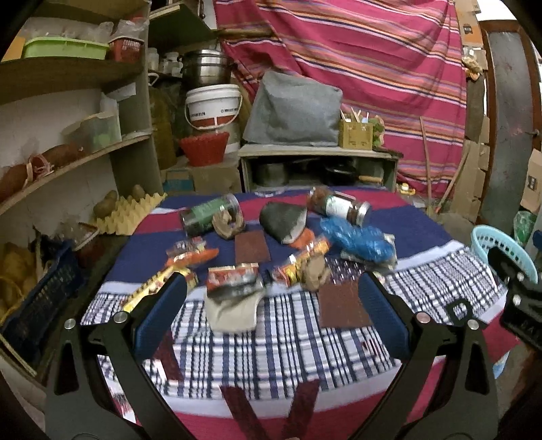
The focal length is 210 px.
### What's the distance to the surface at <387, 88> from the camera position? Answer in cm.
101.6 cm.

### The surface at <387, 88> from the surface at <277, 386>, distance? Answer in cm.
151.3 cm.

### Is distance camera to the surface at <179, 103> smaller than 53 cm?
No.

